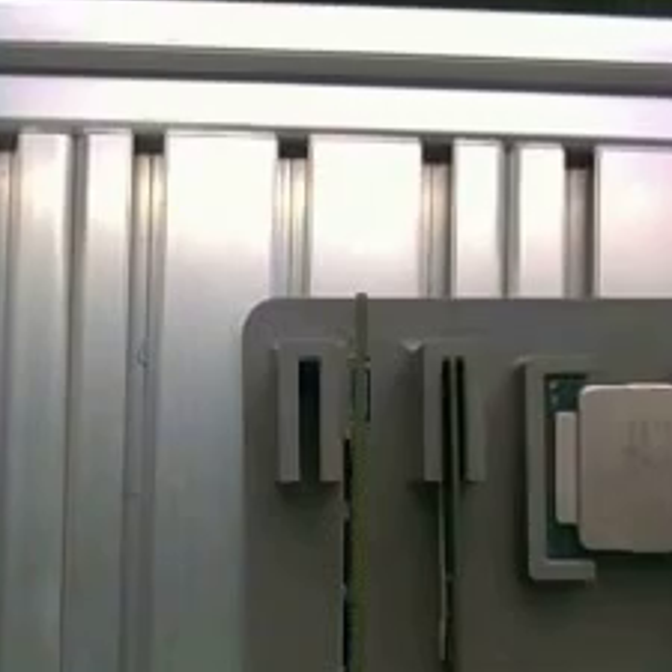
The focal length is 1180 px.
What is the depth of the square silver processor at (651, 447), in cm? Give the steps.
Physical size: about 4.2 cm
Edges: (651, 386), (651, 551)
Size in pixels = 551 - 386 = 165 px
Distance from the camera = focal length * physical size / size in pixels = 1180 * 4.2 / 165 = 30.0 cm
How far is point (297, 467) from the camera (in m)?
0.298
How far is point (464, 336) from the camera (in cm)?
31.4
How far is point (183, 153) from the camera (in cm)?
32.0
